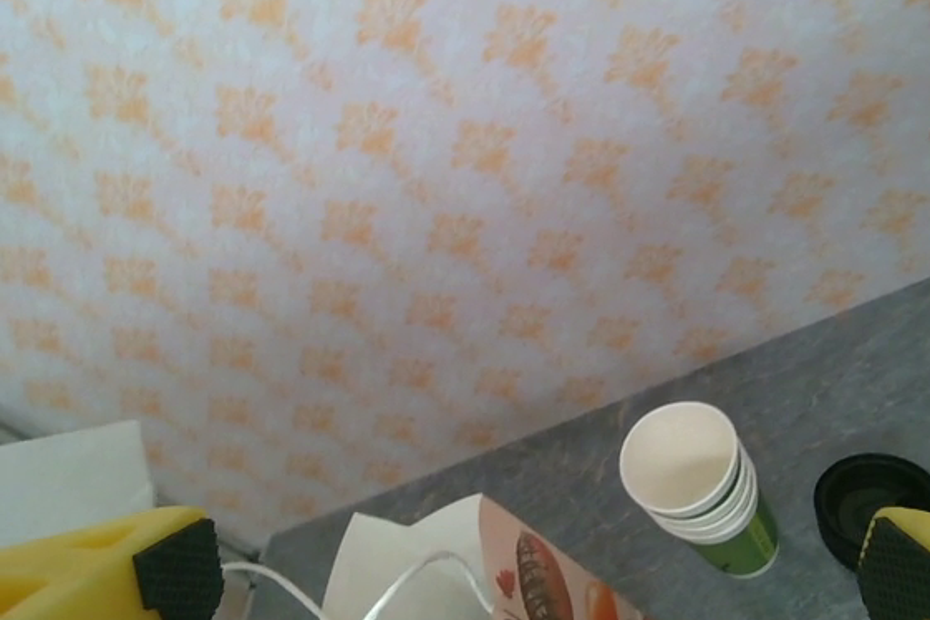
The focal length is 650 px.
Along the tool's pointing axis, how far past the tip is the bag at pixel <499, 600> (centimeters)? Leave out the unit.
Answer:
16.9
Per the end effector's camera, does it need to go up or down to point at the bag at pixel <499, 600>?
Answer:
down
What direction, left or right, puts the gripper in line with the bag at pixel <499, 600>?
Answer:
left
